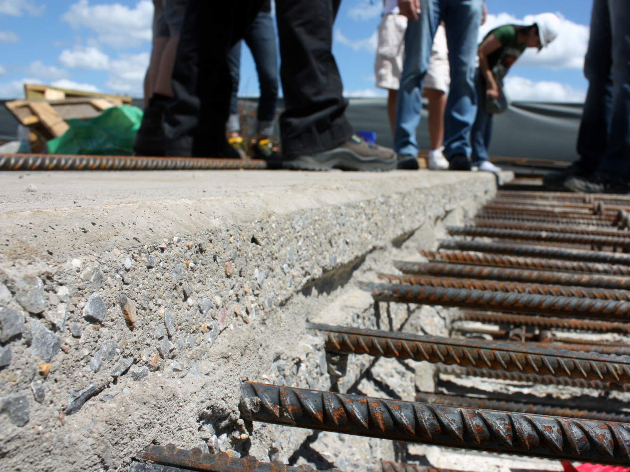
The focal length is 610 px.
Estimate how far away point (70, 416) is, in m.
0.677
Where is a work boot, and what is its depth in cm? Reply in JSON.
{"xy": [347, 157], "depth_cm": 159.6}
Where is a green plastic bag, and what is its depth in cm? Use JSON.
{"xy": [100, 134], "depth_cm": 262.4}
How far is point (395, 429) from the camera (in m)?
0.767
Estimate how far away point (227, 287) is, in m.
0.802
